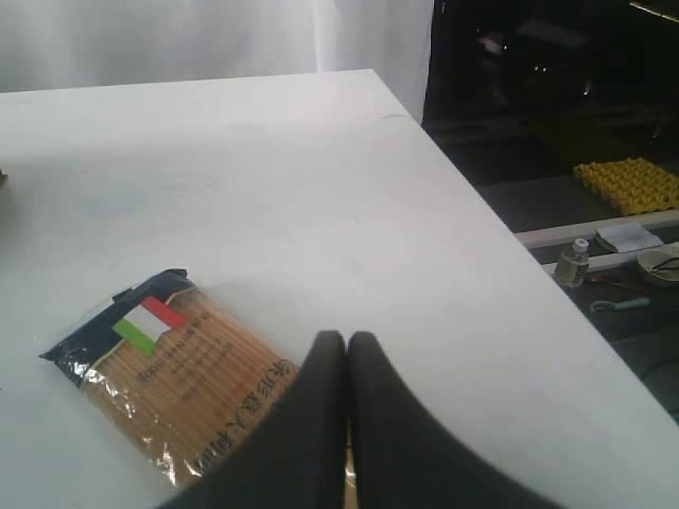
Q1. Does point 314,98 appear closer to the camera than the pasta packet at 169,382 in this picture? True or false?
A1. false

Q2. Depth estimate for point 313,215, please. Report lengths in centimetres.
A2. 45.8

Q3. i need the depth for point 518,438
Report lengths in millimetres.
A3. 291

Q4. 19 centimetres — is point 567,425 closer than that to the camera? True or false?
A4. false

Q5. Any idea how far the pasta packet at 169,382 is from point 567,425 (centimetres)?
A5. 22.4

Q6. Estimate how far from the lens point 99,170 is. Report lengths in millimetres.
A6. 510

